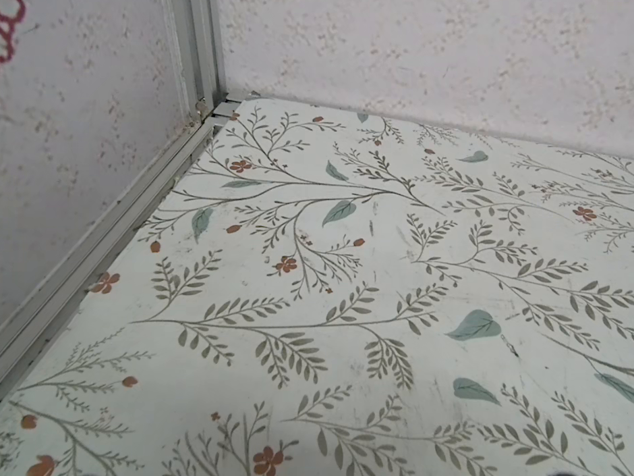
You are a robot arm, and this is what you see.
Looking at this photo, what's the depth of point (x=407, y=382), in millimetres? about 230 millimetres
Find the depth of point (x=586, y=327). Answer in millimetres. about 255 millimetres
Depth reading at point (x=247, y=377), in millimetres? about 231 millimetres
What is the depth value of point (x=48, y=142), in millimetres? about 321 millimetres
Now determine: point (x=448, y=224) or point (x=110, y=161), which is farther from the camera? point (x=110, y=161)
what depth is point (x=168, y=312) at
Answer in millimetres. about 259 millimetres
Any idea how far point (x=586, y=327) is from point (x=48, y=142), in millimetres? about 364 millimetres
